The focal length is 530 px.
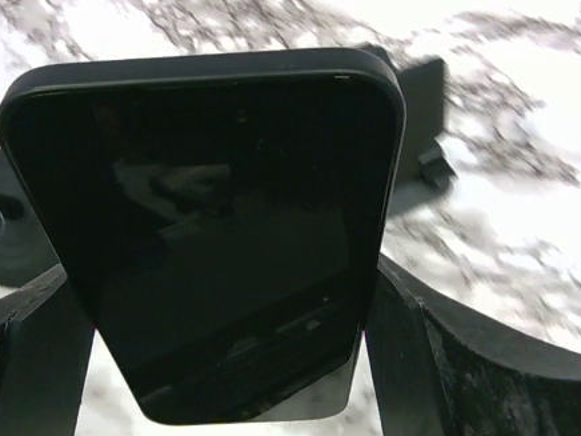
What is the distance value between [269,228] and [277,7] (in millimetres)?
312

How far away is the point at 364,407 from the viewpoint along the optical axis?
0.332 metres

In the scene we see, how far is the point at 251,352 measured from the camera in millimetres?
147

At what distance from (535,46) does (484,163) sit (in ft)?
0.286

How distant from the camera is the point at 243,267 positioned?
0.390ft

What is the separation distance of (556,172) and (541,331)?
0.323 feet

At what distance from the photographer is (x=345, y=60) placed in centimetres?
8.6

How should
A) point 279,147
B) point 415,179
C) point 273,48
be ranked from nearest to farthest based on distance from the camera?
point 279,147
point 415,179
point 273,48

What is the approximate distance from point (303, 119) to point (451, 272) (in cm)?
27.2

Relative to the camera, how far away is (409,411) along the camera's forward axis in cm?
10.5

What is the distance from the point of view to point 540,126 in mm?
344

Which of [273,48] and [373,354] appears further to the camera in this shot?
[273,48]

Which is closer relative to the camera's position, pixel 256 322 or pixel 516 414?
pixel 516 414

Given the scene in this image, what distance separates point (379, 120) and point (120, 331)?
0.087 metres

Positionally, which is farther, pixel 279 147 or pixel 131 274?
pixel 131 274

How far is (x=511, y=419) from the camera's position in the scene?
6.5cm

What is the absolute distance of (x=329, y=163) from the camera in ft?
0.318

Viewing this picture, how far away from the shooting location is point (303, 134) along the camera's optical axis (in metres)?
0.091

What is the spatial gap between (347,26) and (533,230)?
0.605 ft

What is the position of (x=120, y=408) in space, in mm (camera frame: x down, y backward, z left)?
(129, -350, 115)

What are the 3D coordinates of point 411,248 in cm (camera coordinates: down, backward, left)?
(1.9, -34.3, -7.7)

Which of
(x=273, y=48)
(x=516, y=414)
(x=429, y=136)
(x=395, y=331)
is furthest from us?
(x=273, y=48)

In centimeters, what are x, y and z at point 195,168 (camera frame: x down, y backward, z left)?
(-0.9, -9.5, 1.8)
